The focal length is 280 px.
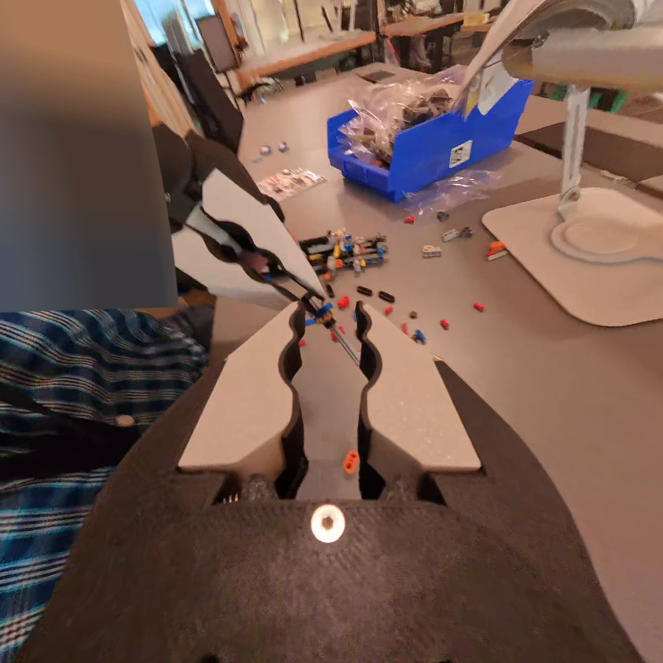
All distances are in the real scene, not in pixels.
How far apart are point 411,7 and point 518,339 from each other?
5903mm

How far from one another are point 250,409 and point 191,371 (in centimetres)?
24.3

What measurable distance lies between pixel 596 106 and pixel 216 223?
2.893m

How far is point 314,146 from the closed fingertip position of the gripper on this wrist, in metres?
0.794

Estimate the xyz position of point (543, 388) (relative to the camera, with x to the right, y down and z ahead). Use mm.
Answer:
(173, 47, 226)

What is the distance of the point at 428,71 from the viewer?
12.718 feet

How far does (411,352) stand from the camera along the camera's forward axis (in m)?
0.097

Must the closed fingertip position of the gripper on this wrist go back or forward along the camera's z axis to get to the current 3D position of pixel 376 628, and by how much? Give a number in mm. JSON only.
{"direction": "back", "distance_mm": 114}

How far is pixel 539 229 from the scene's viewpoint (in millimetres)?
347

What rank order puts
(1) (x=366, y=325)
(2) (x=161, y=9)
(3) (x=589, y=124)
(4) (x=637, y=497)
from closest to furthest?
(1) (x=366, y=325)
(4) (x=637, y=497)
(3) (x=589, y=124)
(2) (x=161, y=9)

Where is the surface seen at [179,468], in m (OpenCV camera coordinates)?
(-0.034, 0.030, 0.062)

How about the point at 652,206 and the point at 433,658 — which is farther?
the point at 652,206

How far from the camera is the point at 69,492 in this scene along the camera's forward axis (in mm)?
153

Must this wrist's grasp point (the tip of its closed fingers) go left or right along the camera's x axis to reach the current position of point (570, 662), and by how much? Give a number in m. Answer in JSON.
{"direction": "right", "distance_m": 0.031}

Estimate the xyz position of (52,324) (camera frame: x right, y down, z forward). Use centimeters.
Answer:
(-17.8, -0.5, 17.8)

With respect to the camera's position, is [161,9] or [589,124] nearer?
[589,124]

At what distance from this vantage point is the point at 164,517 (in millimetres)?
53

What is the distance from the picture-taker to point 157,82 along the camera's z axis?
3752 millimetres

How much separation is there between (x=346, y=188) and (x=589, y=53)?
1.252 feet

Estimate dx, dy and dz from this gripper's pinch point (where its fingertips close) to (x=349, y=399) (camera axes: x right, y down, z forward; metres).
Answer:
(0.016, 0.077, 0.104)

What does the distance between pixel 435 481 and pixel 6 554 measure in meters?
0.188

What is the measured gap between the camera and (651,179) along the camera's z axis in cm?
37.0

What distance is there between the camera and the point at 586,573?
0.154ft

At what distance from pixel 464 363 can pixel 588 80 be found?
9.95 inches

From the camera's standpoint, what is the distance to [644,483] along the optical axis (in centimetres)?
17.6

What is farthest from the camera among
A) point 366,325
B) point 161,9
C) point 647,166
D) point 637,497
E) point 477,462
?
point 161,9

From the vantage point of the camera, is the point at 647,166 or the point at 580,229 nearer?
the point at 580,229
